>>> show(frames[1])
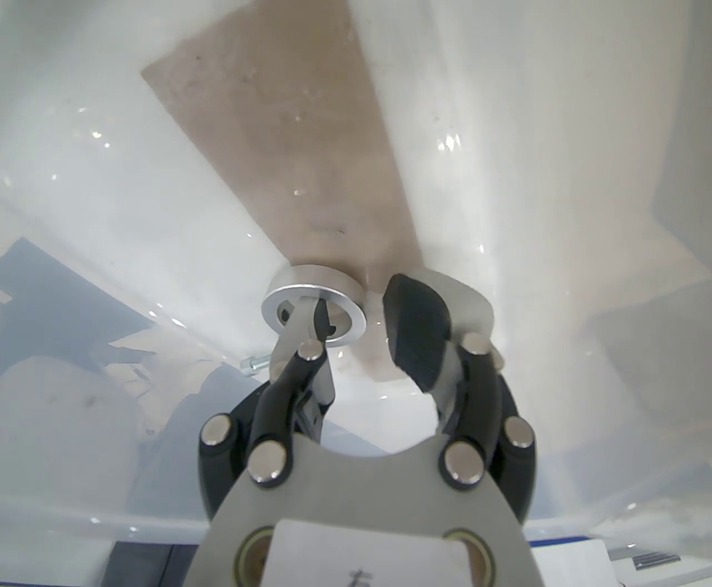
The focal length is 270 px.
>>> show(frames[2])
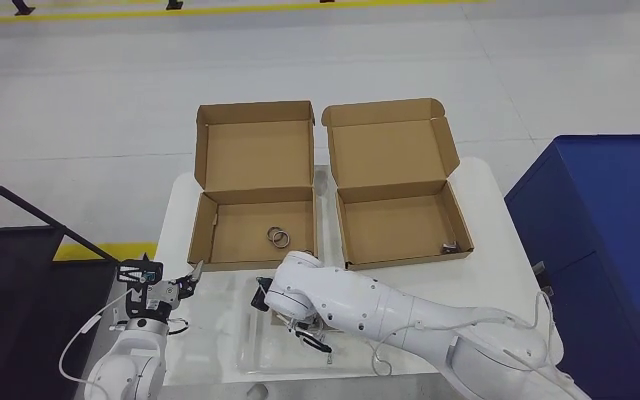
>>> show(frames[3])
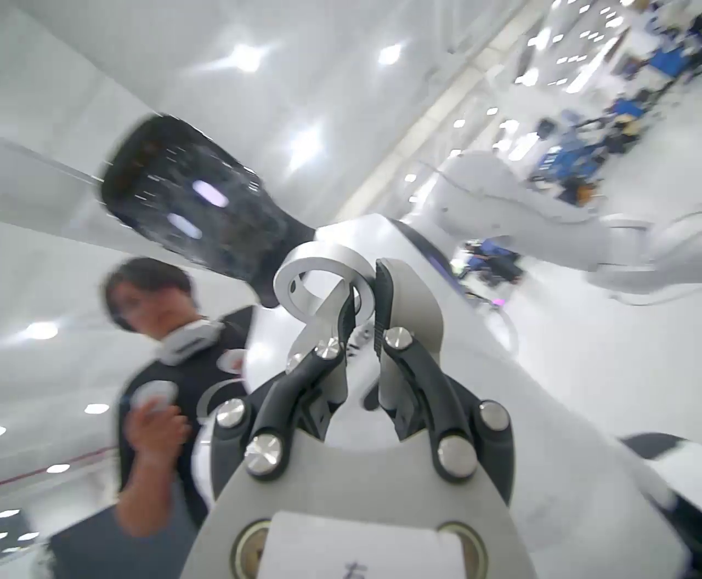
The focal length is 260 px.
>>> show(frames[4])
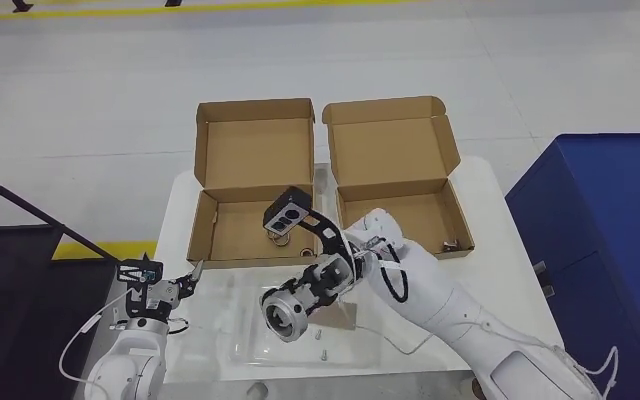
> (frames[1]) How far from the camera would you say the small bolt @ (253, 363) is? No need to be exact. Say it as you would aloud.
sixteen centimetres
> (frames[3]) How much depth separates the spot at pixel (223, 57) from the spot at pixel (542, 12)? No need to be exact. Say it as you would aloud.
ninety-nine centimetres
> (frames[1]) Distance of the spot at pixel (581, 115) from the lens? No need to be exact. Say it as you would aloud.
seven centimetres
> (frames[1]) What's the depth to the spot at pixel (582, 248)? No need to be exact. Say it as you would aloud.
eleven centimetres
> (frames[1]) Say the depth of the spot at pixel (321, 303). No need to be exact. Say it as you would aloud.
eleven centimetres
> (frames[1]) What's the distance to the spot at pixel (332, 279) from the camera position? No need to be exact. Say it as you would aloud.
eleven centimetres
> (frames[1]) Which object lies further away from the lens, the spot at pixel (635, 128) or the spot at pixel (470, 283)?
the spot at pixel (470, 283)
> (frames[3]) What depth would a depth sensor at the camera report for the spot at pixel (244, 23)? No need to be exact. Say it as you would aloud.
two hundred eighty-three centimetres
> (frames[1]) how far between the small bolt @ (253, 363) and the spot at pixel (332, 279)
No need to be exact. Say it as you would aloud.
nine centimetres
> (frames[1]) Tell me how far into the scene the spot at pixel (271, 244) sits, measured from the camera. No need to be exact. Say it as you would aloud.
ten centimetres
